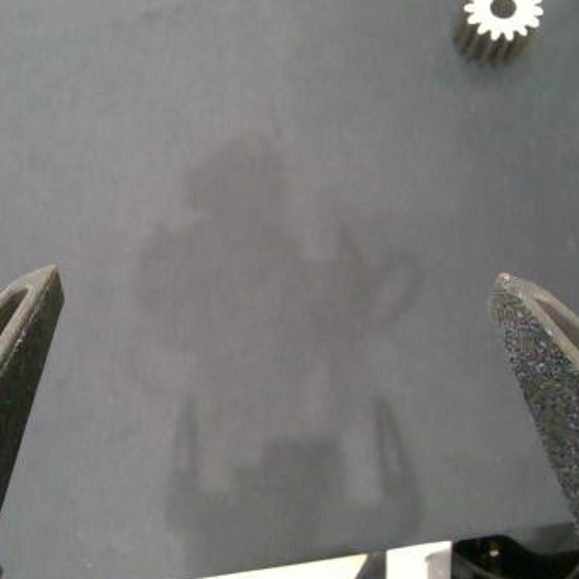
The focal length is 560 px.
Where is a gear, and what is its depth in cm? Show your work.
Location: (497, 23)
Edges: (455, 30), (532, 30)
Apparent size = 532 - 455 = 77 px
Real size ≈ 4.2 cm
Distance from the camera = focal length * real size / apparent size = 560 * 4.2 / 77 = 30.5 cm
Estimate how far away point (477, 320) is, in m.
0.310
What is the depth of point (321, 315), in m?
0.320
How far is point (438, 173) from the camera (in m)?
0.329
